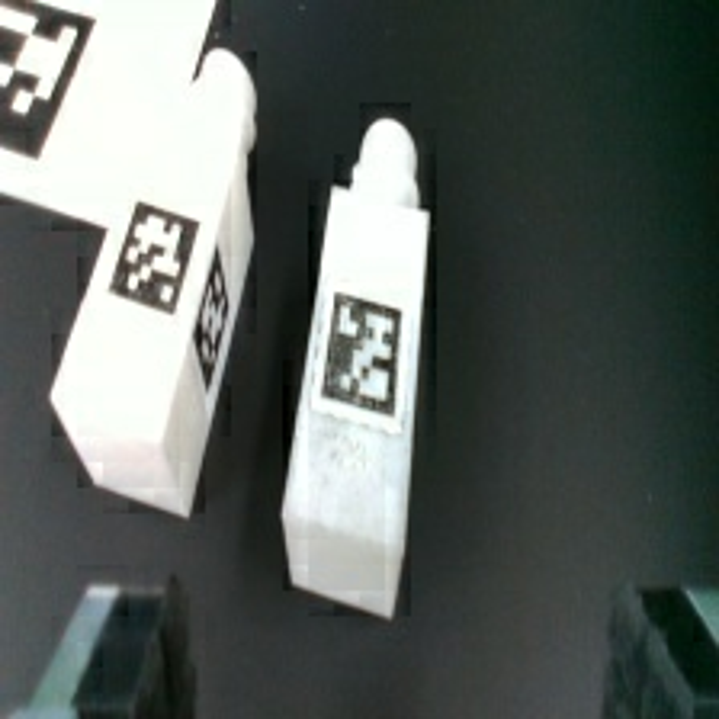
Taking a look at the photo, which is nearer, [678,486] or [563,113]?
[678,486]

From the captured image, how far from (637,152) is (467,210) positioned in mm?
74

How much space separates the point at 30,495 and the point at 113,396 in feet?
0.150

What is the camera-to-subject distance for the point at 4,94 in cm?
19.6

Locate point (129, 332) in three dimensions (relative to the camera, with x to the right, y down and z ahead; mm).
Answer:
(-62, -3, 135)

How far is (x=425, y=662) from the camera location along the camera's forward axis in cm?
14.1

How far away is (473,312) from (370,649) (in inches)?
2.95

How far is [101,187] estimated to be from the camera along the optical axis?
0.185 meters

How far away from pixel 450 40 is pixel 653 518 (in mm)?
134

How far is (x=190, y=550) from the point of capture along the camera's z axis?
14.8 centimetres

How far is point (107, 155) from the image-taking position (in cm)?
19.0

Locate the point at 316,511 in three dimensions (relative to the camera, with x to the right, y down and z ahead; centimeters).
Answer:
(-1.2, 2.1, 12.1)

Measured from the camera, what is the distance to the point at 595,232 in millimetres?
192

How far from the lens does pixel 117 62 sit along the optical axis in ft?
0.672

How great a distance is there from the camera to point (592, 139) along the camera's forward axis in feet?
0.677

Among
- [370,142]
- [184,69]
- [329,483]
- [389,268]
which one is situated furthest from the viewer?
[184,69]

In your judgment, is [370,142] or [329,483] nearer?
[329,483]

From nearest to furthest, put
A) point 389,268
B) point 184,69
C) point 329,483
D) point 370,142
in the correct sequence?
point 329,483 → point 389,268 → point 370,142 → point 184,69

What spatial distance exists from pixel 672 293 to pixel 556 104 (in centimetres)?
6.2

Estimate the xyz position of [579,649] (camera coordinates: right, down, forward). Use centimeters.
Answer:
(6.1, 4.7, 14.5)

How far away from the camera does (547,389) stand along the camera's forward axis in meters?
0.170

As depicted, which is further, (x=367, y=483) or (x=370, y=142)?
(x=370, y=142)

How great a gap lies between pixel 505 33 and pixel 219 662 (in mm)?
183
